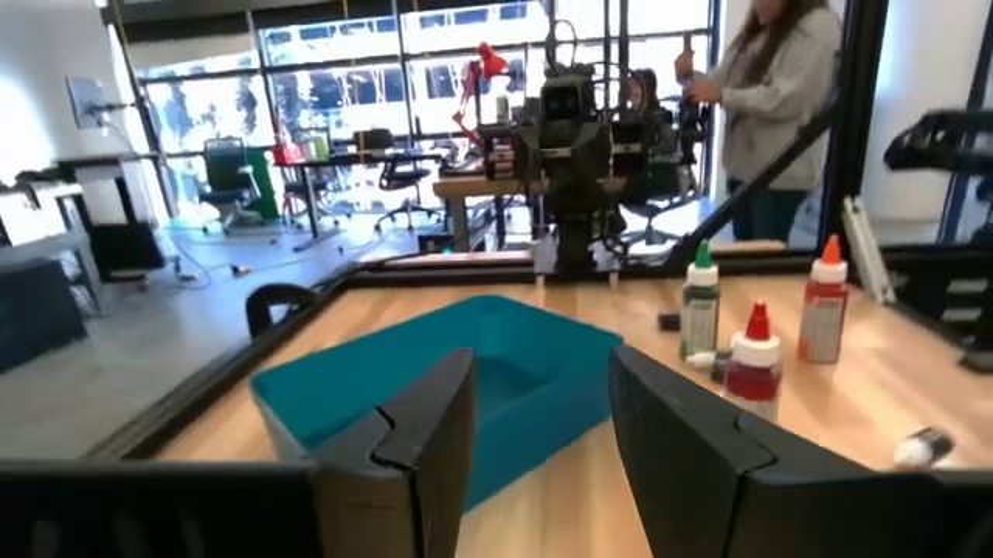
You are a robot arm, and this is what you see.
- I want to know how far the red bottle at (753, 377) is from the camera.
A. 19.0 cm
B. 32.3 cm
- B
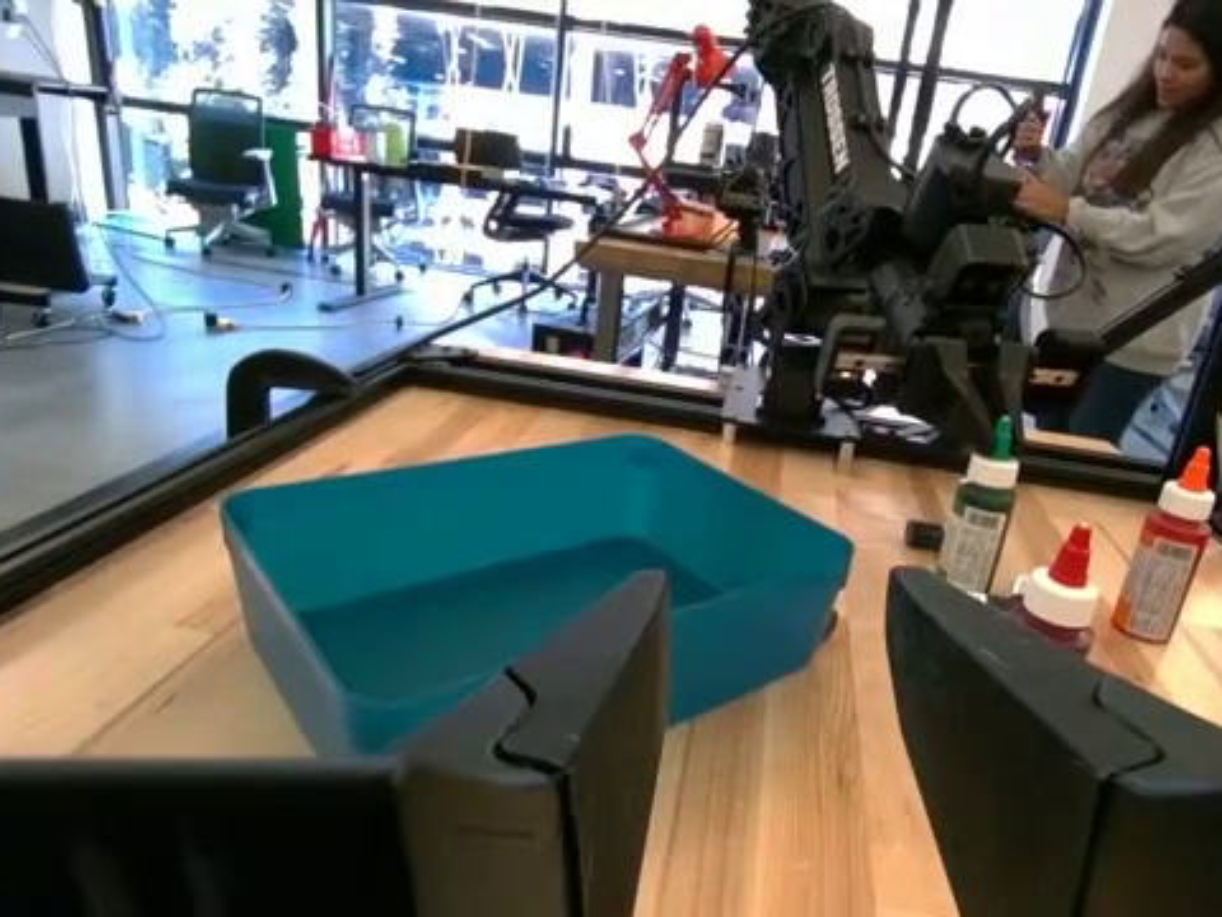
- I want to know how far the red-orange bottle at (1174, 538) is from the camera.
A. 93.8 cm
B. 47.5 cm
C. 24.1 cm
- B
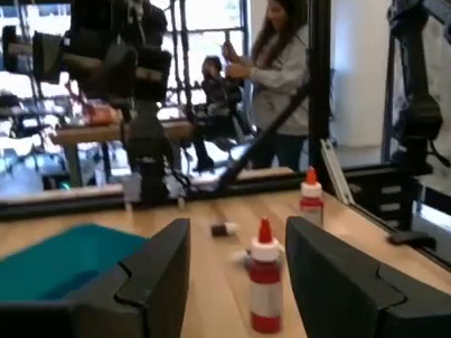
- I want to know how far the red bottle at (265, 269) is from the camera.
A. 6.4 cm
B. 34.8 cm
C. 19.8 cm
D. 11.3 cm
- B
